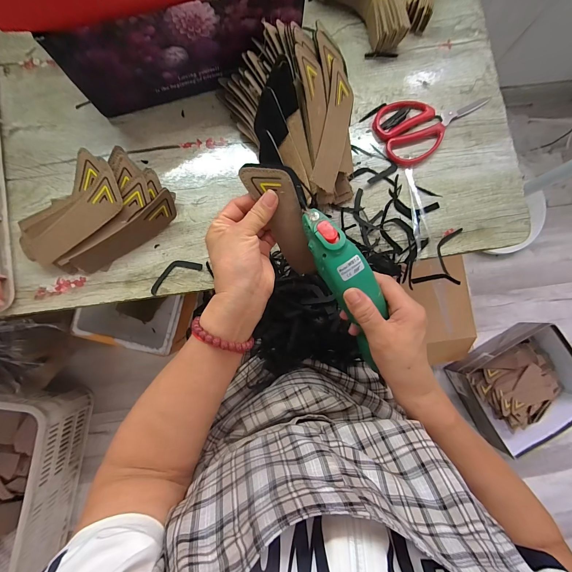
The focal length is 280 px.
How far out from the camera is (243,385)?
0.377 m

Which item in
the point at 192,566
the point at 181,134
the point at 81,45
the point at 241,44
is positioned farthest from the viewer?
the point at 181,134

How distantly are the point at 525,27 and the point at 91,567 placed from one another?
1339 mm

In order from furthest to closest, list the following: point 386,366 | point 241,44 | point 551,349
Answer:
point 551,349 > point 241,44 > point 386,366

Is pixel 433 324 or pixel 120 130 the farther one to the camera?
pixel 433 324

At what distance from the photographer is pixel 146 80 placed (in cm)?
37.2

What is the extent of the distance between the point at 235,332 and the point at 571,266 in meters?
1.325

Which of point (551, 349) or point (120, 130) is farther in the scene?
point (551, 349)

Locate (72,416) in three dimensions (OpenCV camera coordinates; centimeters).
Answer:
(-61.0, 37.3, 79.6)

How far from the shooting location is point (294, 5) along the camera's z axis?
1.128ft

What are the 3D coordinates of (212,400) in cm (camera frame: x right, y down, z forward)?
(-7.2, 11.2, 27.3)

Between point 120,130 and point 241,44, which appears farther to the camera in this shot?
point 120,130

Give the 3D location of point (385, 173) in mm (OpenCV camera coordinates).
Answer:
(151, -171, 421)

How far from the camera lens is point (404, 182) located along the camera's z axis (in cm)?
42.3

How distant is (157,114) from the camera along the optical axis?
16.61 inches

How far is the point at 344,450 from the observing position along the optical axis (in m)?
0.238

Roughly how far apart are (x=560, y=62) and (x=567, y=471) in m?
1.564

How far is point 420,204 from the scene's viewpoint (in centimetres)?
41.6

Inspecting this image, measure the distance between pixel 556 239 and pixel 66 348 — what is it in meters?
1.674

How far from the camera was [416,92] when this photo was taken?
1.457 ft

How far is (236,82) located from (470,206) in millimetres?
386

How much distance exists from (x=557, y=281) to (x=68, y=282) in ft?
4.675

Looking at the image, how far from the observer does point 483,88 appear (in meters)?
0.450
